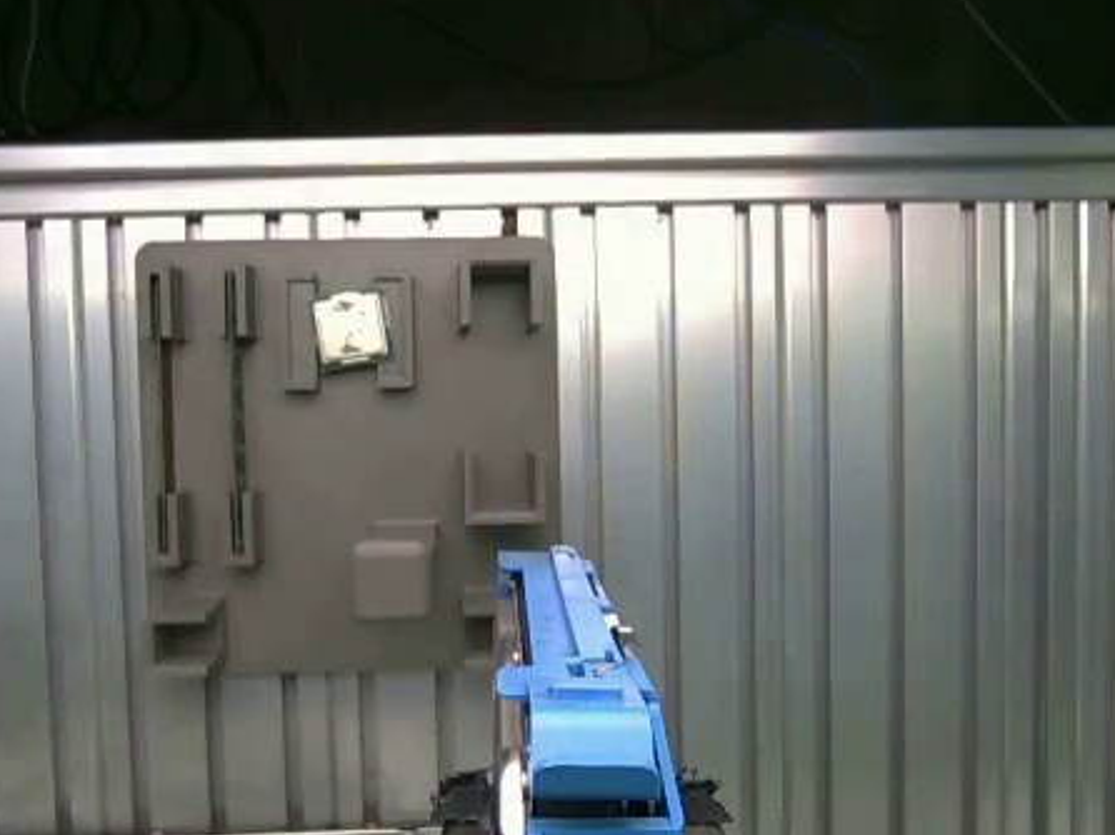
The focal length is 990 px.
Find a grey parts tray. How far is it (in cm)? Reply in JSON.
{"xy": [346, 396], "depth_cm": 49.2}
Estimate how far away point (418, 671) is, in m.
0.505
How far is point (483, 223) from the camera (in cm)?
49.9
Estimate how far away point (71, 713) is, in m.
0.504
